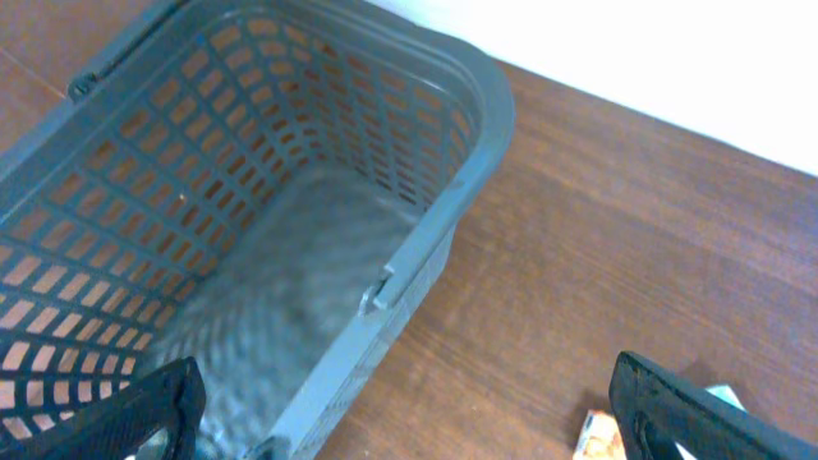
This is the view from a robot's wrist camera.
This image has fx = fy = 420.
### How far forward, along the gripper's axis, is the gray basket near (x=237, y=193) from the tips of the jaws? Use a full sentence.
The fingertips would draw level with the gray basket near (x=237, y=193) after a forward move of 37.5 cm.

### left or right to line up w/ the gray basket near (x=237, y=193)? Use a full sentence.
To line up with the gray basket near (x=237, y=193), the gripper must shift left.

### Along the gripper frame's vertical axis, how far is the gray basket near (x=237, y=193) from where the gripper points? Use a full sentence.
The up/down move of the end effector in its own frame that lines it up with the gray basket near (x=237, y=193) is 9.8 cm down.

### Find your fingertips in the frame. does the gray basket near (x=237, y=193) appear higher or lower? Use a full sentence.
In the frame, the gray basket near (x=237, y=193) appears higher than the fingertips.

